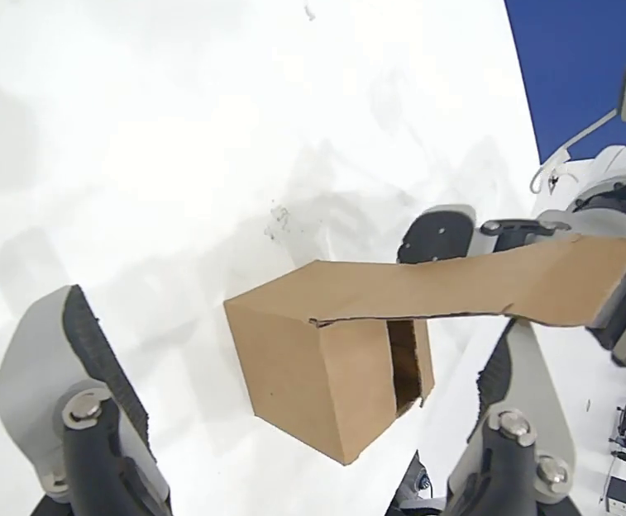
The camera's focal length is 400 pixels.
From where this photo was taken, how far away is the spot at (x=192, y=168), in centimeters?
21.2 cm

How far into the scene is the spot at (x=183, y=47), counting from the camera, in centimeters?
20.8 cm

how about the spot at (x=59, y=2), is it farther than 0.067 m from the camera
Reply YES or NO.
YES

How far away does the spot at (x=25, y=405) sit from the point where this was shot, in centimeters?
7.0 cm

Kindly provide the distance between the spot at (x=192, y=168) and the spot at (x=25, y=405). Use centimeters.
16.0 cm

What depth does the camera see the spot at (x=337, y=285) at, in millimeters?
206 mm

